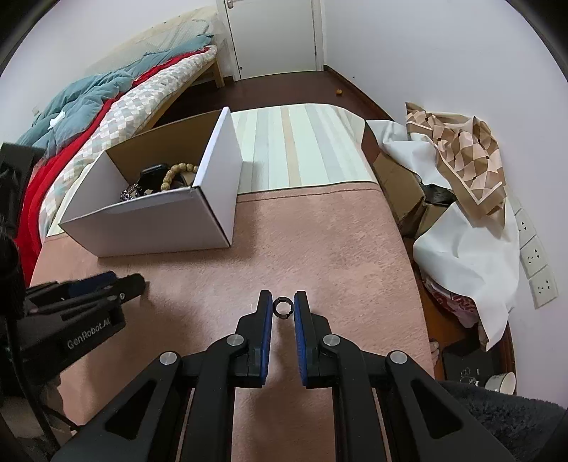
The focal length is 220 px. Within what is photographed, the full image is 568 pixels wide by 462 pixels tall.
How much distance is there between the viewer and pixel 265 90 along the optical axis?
1502mm

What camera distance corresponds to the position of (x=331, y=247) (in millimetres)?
172

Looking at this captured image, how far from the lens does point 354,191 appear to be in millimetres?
201

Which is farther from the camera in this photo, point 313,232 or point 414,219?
point 414,219

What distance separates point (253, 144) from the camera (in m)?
0.261

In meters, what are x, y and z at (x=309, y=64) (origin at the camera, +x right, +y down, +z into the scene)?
(0.282, -1.829, 1.712)

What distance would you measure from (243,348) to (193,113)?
1.852 m

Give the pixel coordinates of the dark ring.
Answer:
[283, 306]

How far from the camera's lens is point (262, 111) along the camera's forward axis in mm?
317

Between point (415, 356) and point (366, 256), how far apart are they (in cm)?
8.8

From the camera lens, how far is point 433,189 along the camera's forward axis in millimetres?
522

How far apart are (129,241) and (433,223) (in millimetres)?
667

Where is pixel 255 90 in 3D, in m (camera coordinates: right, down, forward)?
(-0.227, -1.281, 1.529)

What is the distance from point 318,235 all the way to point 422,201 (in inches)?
19.58

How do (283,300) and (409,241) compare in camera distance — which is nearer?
(283,300)

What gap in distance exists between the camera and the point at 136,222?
143mm

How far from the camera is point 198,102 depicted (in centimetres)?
156.2

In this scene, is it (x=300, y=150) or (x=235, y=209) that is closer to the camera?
(x=235, y=209)
